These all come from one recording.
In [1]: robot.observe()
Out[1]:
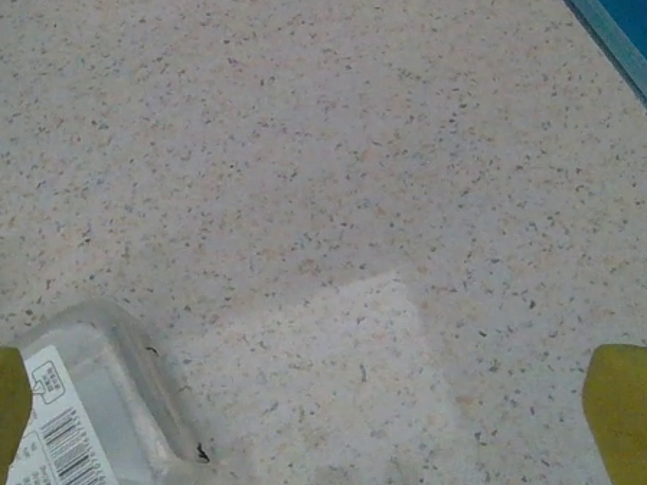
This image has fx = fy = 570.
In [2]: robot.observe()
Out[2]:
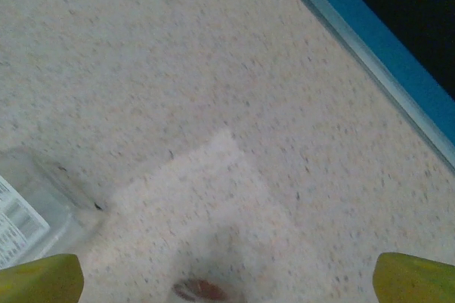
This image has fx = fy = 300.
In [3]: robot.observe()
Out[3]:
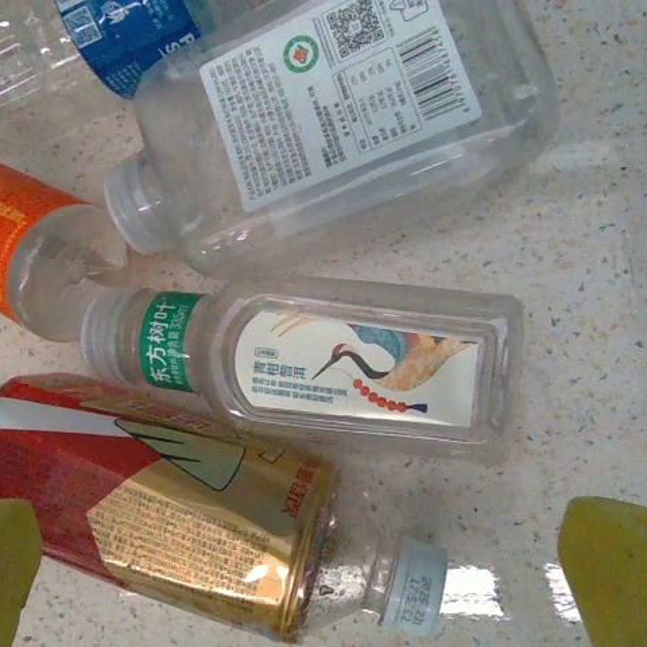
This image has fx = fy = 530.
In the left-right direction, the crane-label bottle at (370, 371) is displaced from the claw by 0.9 in to the right.
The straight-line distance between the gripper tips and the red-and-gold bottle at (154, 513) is 3.9 in.
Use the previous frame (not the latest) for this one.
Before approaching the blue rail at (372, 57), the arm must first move 6.0 in to the right and 1.2 in up.
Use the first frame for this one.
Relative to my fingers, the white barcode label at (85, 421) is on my left.
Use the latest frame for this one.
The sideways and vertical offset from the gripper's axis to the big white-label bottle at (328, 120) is 0.5 in to the right and 2.2 in up.
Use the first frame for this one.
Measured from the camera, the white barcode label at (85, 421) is 7.8 in away.
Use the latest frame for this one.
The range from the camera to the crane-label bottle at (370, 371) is 6.5 in.
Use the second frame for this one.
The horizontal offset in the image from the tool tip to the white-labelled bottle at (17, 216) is 5.7 in to the left.
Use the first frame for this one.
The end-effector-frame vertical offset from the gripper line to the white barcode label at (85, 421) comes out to 3.8 in down.
